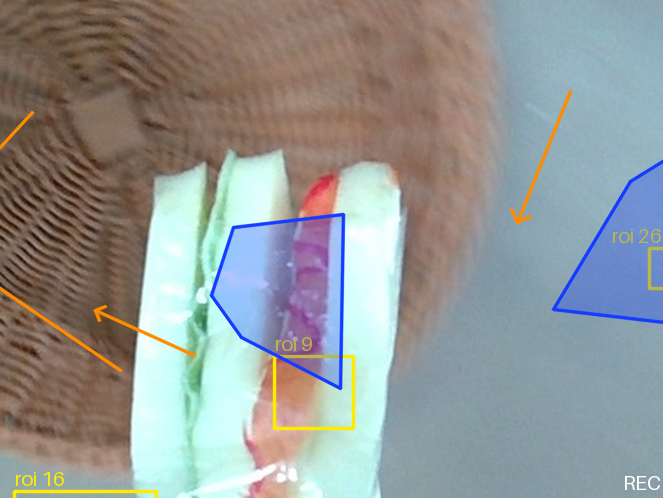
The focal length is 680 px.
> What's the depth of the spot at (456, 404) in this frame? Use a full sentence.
The distance between the camera and the spot at (456, 404) comes out to 339 millimeters.
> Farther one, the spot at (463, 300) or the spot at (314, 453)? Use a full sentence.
In terms of distance to the camera, between the spot at (463, 300) and the spot at (314, 453) the larger belongs to the spot at (463, 300).
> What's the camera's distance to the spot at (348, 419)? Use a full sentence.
The distance between the lens and the spot at (348, 419) is 116 millimeters.
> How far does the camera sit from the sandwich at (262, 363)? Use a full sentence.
The picture puts the sandwich at (262, 363) at a depth of 121 millimeters.
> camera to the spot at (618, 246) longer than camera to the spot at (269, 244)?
yes
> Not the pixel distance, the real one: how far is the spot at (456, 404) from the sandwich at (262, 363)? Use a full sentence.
The vector from the spot at (456, 404) to the sandwich at (262, 363) has a length of 238 millimeters.
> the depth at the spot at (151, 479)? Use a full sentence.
In camera coordinates, the spot at (151, 479) has a depth of 118 millimeters.
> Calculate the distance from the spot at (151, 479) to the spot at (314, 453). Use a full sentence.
The distance separating the spot at (151, 479) and the spot at (314, 453) is roughly 30 millimeters.
